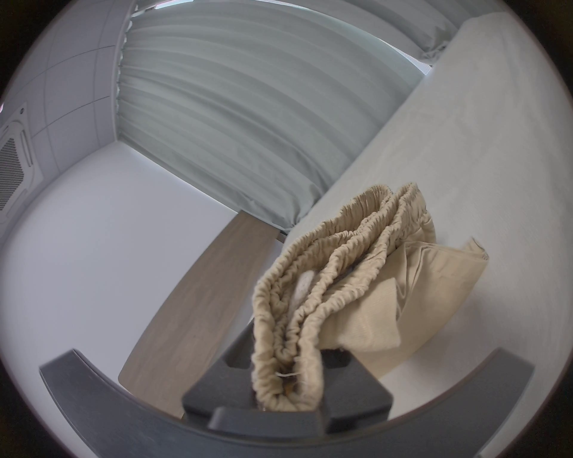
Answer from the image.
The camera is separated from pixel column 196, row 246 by 39.9 inches.
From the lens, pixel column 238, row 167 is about 42.5 inches away.
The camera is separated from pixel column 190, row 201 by 47.6 inches.
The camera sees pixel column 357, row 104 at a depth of 24.2 inches.
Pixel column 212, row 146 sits 39.7 inches from the camera.
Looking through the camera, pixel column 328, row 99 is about 25.2 inches away.
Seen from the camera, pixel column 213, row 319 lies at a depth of 29.8 inches.
